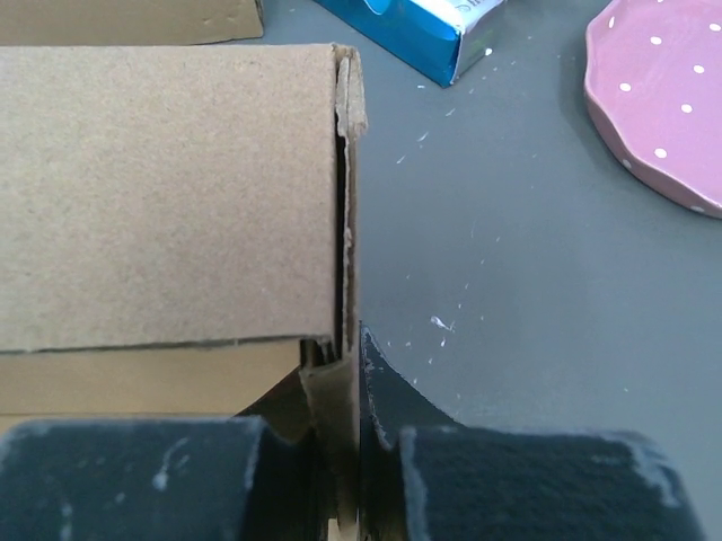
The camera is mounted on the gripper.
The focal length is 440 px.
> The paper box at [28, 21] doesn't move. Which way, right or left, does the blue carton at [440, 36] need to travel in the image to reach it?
left
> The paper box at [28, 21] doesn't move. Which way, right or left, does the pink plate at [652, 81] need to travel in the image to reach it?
left
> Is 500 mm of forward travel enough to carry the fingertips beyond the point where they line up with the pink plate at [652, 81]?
yep
